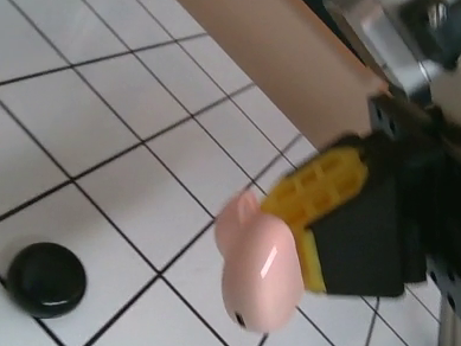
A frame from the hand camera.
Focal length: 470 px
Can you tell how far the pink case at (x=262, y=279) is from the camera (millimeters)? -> 166 millimeters
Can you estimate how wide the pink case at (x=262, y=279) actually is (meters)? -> 0.029 meters
